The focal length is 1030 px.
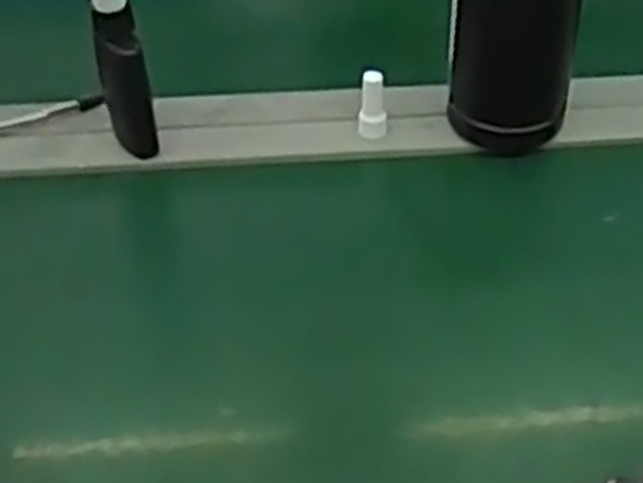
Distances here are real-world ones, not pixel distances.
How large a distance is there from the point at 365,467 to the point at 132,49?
1.066ft

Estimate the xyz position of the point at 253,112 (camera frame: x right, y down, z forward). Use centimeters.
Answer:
(-5.0, -9.6, 76.8)

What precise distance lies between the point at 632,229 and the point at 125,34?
14.74 inches

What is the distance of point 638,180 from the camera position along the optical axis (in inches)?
28.44

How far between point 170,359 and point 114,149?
164mm

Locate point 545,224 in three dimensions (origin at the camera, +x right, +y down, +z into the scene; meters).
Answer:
(0.160, -0.012, 0.726)

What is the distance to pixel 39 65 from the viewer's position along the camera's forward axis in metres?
1.29

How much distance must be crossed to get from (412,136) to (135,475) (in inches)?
12.13

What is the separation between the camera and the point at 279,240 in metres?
0.73

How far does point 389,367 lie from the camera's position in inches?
28.63

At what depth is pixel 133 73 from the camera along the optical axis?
2.341 feet

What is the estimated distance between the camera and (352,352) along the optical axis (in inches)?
28.69

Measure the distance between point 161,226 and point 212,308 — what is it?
69mm

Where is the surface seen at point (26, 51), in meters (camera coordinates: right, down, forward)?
(-0.355, -0.230, 1.265)

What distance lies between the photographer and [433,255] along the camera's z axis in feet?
2.40

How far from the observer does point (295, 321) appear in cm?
72.8

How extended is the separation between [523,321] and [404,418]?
0.360 feet

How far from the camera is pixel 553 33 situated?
2.262 ft
